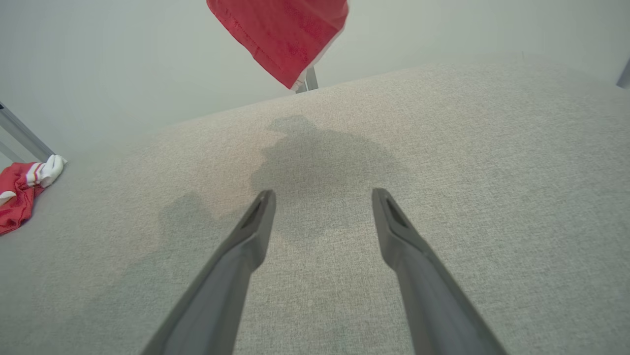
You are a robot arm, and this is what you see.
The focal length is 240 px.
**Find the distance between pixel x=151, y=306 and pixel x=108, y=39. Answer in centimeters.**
The distance is about 80.8 centimeters.

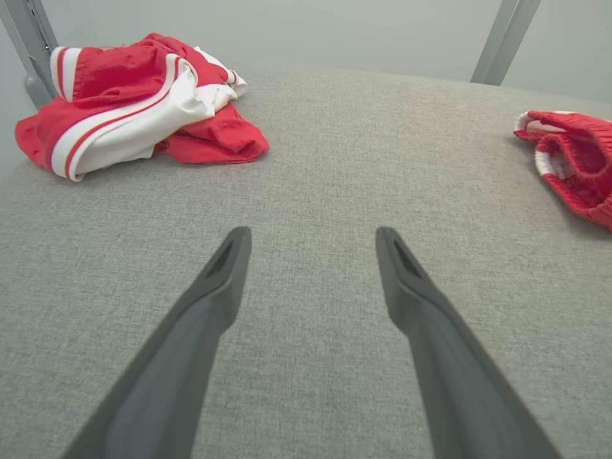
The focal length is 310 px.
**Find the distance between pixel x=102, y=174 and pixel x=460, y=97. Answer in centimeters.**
The distance is about 37.6 centimeters.

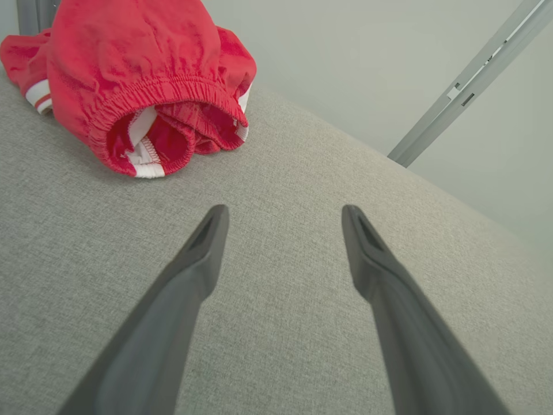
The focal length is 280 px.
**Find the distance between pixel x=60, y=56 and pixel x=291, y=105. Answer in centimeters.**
The distance is about 32.3 centimeters.

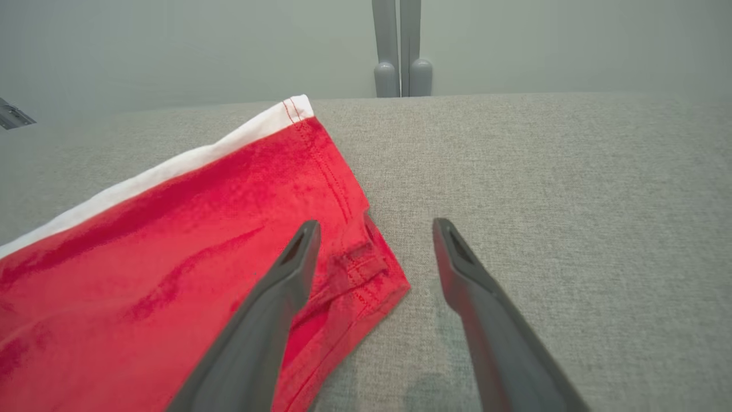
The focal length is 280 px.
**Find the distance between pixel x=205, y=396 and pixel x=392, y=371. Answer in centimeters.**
The distance is about 10.4 centimeters.

